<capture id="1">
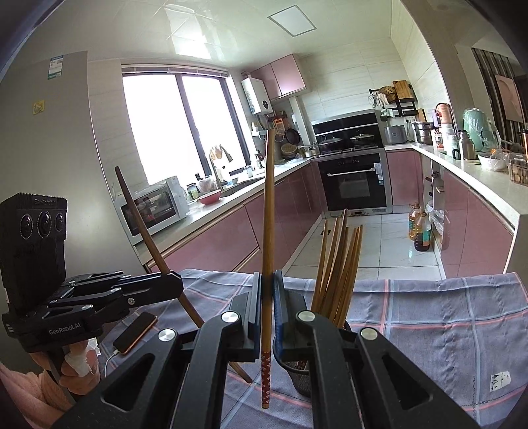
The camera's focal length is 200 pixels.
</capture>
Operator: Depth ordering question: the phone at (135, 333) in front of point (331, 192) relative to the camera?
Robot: yes
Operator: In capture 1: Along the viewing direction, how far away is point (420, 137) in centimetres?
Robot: 130
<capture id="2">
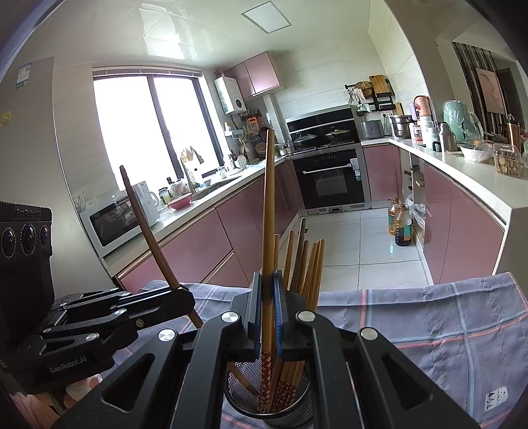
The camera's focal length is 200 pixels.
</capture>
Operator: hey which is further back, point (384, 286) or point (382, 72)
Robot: point (382, 72)
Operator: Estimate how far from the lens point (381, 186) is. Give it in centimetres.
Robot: 190
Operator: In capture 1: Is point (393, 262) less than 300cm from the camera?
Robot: yes
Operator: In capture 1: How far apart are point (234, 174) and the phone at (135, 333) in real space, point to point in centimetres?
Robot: 191
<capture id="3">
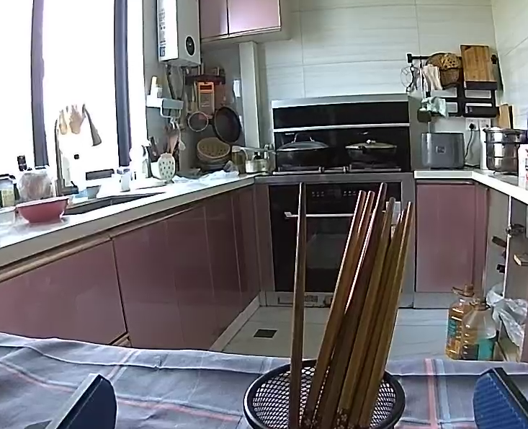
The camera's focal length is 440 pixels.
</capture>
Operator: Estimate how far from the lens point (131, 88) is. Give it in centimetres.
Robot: 236
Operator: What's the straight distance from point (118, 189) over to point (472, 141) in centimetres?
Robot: 201
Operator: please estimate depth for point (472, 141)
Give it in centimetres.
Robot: 245
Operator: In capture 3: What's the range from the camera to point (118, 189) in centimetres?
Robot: 202
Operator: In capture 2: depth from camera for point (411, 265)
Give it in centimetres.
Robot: 113
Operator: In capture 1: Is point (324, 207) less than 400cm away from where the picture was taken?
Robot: yes
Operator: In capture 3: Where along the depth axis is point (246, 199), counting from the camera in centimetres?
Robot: 239
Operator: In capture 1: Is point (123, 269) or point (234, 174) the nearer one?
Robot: point (123, 269)
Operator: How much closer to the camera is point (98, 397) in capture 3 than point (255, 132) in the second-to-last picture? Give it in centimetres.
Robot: 239
